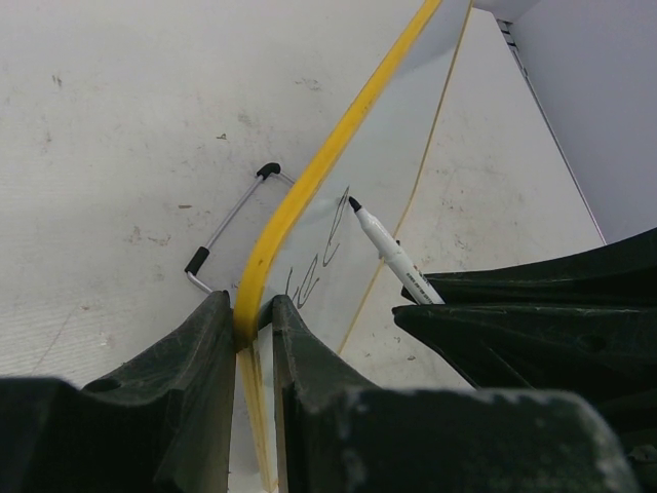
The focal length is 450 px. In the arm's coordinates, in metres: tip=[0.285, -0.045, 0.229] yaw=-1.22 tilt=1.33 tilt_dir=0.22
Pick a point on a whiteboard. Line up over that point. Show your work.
Whiteboard: at (285, 271)
Spot straight below the gripper: (251, 302)
Offset right in the image ≈ 0.005 m
Offset up in the image ≈ 0.008 m
Image right, in the arm's axes = (cos(yaw), sin(yaw)) = (cos(-1.22), sin(-1.22)) = (0.344, -0.939)
Image up, in the arm's axes = (-sin(yaw), cos(yaw)) = (0.939, 0.344)
Move = offset right × image right + offset up × image up = 0.005 × (0.344, -0.939) + 0.008 × (0.939, 0.344) = (0.009, -0.002) m
New position = tip + move = (0.285, -0.045) + (0.009, -0.002) = (0.294, -0.047) m
Distance to move = √(0.009² + (-0.002)²) = 0.009 m
Lined up before the move (within 0.02 m)? 0.009 < 0.02, so yes
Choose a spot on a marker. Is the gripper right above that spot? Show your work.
Marker: at (397, 259)
Spot straight below the gripper: (251, 302)
Offset right in the image ≈ 0.077 m
Offset up in the image ≈ 0.035 m
Image right, in the arm's axes = (cos(yaw), sin(yaw)) = (cos(-1.22), sin(-1.22)) = (0.344, -0.939)
Image up, in the arm's axes = (-sin(yaw), cos(yaw)) = (0.939, 0.344)
Move = offset right × image right + offset up × image up = 0.077 × (0.344, -0.939) + 0.035 × (0.939, 0.344) = (0.059, -0.060) m
New position = tip + move = (0.285, -0.045) + (0.059, -0.060) = (0.344, -0.105) m
Distance to move = √(0.059² + (-0.060)²) = 0.084 m
Lined up (within 0.02 m)? 0.084 ≥ 0.02, so no
